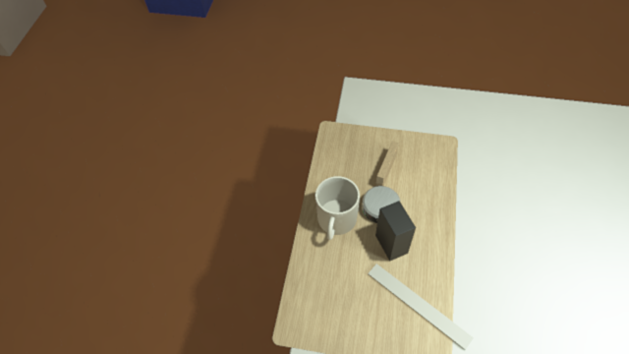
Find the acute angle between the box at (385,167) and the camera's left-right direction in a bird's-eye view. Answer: ~66 degrees
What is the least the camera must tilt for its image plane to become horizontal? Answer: ~33 degrees
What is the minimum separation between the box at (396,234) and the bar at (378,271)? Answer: ~24 mm
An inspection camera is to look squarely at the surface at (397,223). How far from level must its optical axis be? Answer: ~90 degrees
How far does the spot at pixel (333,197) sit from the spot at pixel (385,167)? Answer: ~137 mm
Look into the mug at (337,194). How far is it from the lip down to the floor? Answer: ~92 mm
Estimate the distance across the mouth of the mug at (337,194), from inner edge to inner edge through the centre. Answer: ~86 mm
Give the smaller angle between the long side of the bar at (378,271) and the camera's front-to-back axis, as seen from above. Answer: ~46 degrees
